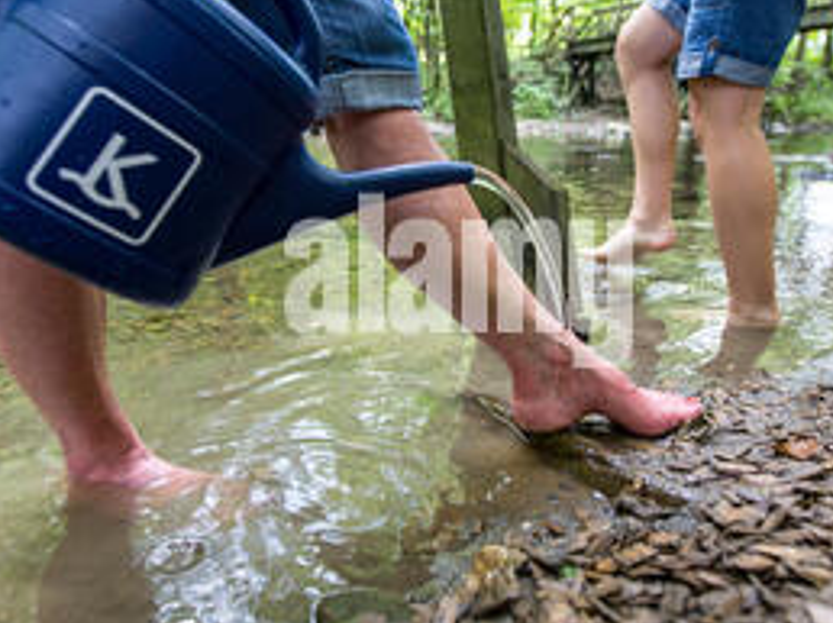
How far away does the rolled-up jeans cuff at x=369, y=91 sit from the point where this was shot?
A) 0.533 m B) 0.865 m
B
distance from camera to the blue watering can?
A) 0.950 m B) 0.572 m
B
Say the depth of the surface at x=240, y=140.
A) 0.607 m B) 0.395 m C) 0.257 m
A
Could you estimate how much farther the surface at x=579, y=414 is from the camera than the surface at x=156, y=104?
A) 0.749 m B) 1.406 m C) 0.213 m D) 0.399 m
D
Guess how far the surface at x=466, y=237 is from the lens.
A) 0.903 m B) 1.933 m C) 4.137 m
A
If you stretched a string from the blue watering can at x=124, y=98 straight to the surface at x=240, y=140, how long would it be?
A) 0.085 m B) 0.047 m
A
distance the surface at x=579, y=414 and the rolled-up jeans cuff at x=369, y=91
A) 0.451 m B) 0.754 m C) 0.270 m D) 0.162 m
A
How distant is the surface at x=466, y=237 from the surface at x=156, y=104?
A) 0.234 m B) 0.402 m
B
